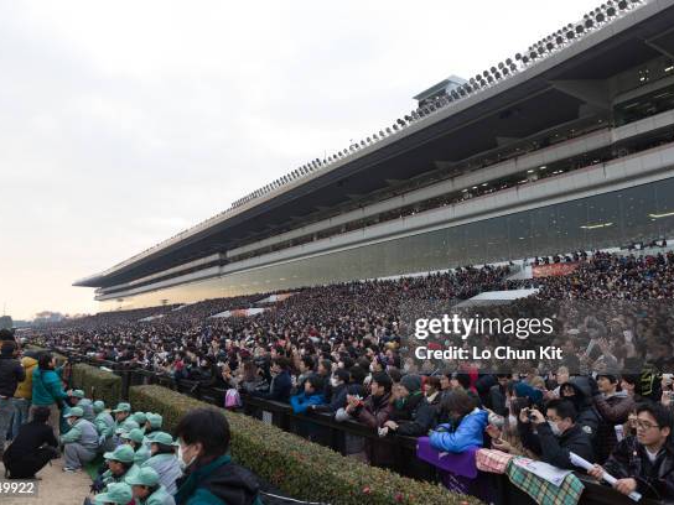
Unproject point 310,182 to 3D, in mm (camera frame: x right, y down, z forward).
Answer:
(-2315, -6073, 40383)

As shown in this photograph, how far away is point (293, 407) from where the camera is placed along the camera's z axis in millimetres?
6034

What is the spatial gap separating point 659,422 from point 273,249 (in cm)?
5647

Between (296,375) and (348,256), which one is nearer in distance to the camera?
(296,375)

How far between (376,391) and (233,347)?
9307 mm

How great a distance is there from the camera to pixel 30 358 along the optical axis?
8.11 meters

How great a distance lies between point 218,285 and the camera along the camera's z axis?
68.3 meters

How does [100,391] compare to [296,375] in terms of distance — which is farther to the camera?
[100,391]

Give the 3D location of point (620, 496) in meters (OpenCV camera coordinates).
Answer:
(1.67, 1.44, 2.76)

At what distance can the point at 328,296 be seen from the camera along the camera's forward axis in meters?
35.2

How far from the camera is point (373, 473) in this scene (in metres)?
3.87

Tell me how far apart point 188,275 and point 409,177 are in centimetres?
4974

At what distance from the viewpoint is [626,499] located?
273 cm

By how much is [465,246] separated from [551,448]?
30141 millimetres

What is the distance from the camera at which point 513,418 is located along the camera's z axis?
4182 mm

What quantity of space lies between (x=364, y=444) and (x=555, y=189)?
25.4m

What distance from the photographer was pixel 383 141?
106 feet

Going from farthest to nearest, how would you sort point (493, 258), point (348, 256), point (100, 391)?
point (348, 256), point (493, 258), point (100, 391)

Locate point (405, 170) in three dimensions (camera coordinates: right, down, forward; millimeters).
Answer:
(5520, -6627, 37529)

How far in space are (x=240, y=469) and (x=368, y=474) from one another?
182 centimetres

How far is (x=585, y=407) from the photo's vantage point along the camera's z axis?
4047 mm

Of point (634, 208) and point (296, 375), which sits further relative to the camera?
point (634, 208)

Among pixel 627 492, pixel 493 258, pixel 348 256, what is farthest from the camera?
pixel 348 256
